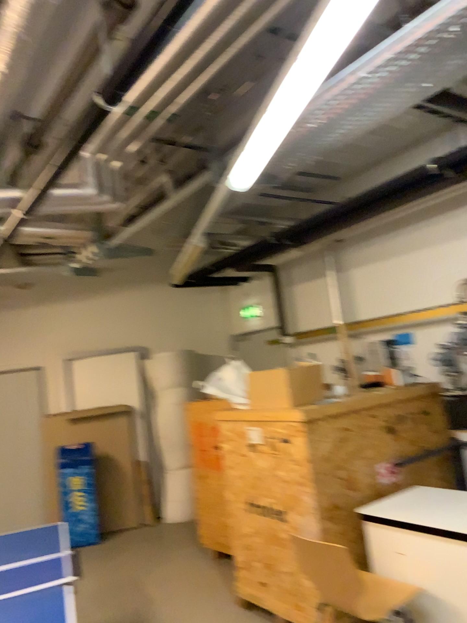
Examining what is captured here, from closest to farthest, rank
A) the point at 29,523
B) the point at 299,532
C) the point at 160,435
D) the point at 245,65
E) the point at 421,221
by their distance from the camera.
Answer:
the point at 245,65 → the point at 299,532 → the point at 29,523 → the point at 421,221 → the point at 160,435

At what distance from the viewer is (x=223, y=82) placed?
300cm

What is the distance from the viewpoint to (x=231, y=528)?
11.5ft

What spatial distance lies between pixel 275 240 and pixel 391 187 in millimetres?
1292

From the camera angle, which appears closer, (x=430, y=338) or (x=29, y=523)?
(x=29, y=523)

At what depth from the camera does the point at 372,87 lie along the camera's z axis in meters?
2.53

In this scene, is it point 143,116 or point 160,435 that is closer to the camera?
point 143,116

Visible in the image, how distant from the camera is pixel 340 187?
3.93 m

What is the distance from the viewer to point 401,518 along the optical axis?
2.64m

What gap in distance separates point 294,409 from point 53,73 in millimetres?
2405

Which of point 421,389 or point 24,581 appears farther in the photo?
point 421,389

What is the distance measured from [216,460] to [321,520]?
0.83 meters

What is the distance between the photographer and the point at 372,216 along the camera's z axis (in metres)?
4.22

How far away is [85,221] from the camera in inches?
171

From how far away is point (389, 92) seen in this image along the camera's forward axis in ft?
8.48

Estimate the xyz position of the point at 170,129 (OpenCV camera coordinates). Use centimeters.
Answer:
(-43, -121, 357)

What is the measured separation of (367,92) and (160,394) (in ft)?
11.1

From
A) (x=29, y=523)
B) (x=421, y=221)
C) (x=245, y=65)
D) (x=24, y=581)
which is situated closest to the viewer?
(x=24, y=581)

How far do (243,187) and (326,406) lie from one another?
4.89ft

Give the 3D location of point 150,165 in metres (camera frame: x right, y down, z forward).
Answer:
(-0.65, -1.11, 4.13)

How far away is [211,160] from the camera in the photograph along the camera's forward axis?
4562 mm

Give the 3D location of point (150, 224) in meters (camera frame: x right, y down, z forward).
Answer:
(-0.63, -0.63, 4.02)

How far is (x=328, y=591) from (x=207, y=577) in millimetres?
1993
